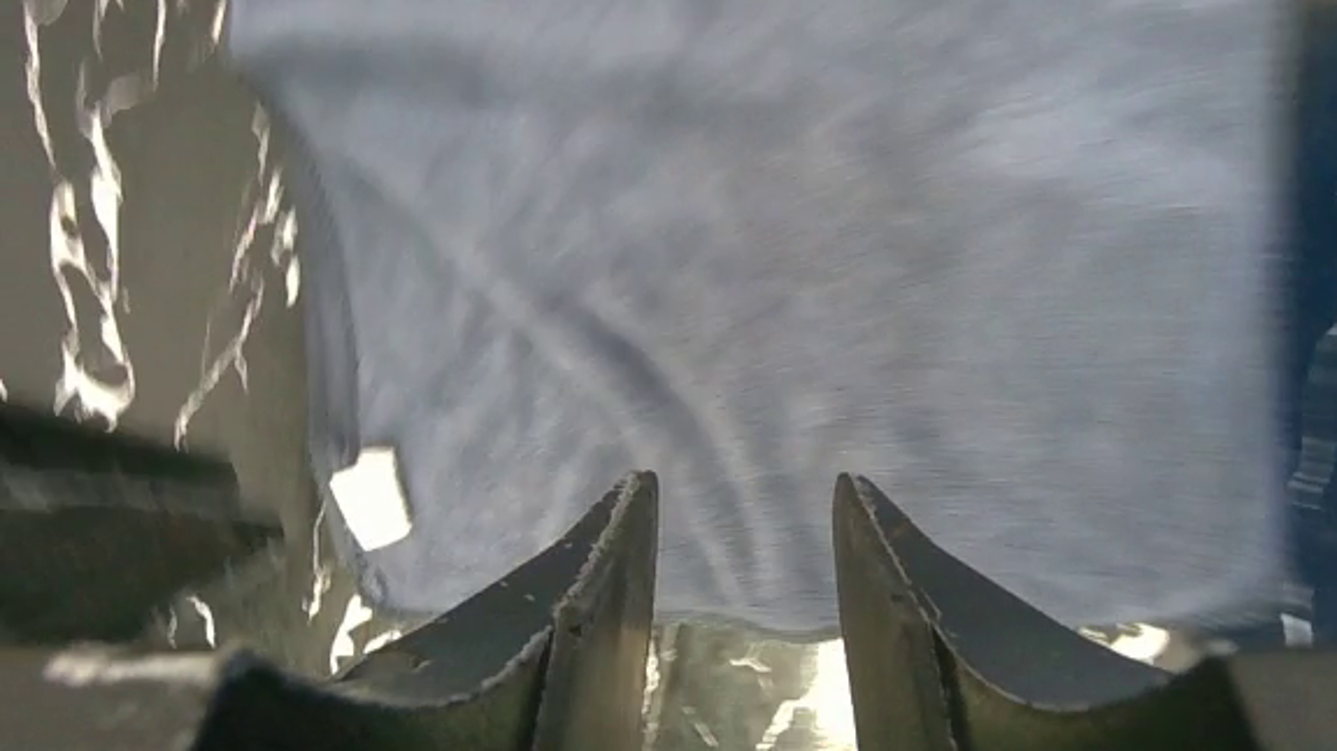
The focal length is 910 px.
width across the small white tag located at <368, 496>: 1 inch.
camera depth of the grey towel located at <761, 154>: 11 inches.
